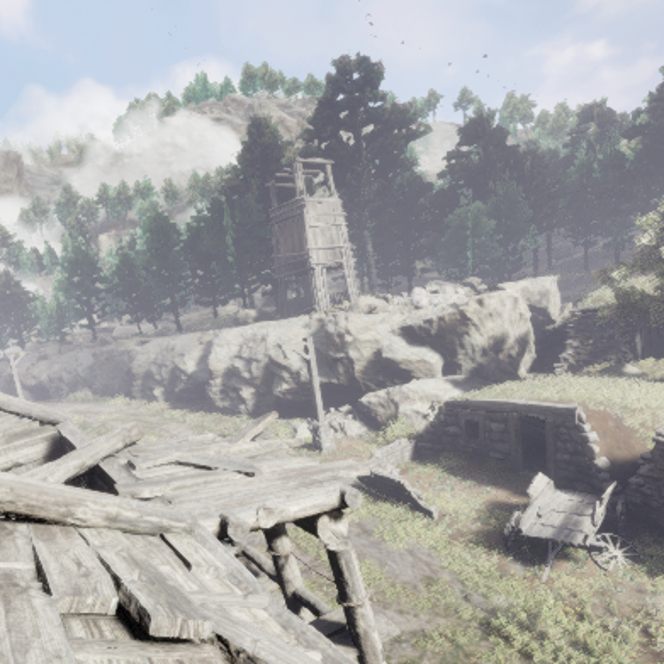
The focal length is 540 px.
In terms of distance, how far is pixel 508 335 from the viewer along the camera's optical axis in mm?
26581

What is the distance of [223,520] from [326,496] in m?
1.64

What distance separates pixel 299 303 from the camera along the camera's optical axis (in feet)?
112

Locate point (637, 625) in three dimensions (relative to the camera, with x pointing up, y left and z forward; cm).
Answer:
(-612, -627, 1138)

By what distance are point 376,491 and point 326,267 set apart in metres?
18.4

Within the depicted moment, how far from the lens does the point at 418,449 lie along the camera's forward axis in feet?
70.2

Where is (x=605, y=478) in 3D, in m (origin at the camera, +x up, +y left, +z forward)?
(-4.21, -7.62, 15.98)

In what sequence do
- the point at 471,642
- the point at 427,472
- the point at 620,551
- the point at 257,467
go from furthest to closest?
1. the point at 427,472
2. the point at 620,551
3. the point at 471,642
4. the point at 257,467

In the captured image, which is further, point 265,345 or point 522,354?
point 265,345

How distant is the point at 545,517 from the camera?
14.7 metres

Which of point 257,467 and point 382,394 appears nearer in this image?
point 257,467

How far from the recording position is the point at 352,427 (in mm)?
24824

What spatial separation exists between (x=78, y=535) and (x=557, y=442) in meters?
15.9

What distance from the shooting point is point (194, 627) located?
10.5ft

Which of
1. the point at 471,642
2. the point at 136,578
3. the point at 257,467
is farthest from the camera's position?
the point at 471,642

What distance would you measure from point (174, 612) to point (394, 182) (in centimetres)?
3912

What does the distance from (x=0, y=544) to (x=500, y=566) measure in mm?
12523

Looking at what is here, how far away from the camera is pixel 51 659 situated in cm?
247

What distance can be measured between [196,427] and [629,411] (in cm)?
1931

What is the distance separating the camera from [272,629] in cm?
406

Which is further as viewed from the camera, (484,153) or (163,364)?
(484,153)

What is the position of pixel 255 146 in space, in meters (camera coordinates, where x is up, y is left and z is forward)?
(14.58, 6.39, 45.56)

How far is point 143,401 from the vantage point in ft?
120
